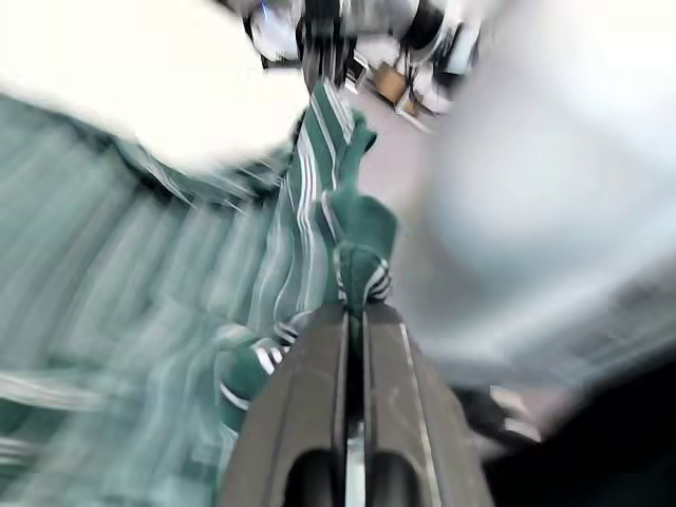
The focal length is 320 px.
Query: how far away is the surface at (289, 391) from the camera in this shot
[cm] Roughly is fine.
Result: 6cm
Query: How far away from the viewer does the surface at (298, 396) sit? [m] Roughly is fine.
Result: 0.06m
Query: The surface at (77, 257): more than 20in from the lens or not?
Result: no
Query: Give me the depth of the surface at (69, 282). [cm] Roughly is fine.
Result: 18cm
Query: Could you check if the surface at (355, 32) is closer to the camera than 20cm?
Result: no
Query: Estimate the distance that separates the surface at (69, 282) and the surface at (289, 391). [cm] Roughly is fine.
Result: 19cm
